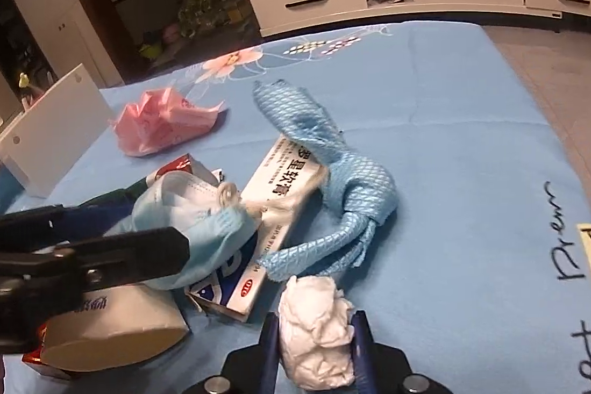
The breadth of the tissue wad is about 2.6 cm.
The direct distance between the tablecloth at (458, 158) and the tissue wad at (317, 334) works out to 15.1 cm.
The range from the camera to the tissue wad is 10.2 cm.
